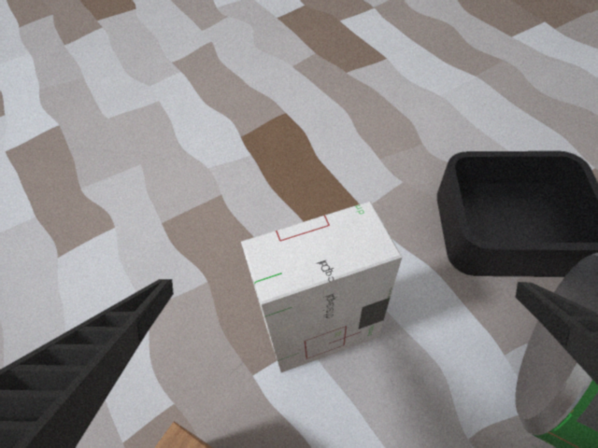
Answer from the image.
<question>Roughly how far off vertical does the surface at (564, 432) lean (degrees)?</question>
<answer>11</answer>
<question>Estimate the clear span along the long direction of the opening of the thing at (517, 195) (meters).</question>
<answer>0.075</answer>
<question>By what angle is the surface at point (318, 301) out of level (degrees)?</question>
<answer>90</answer>
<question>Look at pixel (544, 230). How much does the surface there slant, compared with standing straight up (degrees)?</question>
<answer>90</answer>
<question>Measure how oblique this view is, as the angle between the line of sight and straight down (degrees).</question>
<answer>35</answer>
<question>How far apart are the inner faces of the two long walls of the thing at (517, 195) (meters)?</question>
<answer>0.063</answer>
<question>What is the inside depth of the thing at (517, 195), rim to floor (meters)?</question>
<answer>0.026</answer>
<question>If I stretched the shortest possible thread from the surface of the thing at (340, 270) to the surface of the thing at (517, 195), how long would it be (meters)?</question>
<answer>0.060</answer>
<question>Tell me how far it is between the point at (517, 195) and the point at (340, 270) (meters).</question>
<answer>0.177</answer>
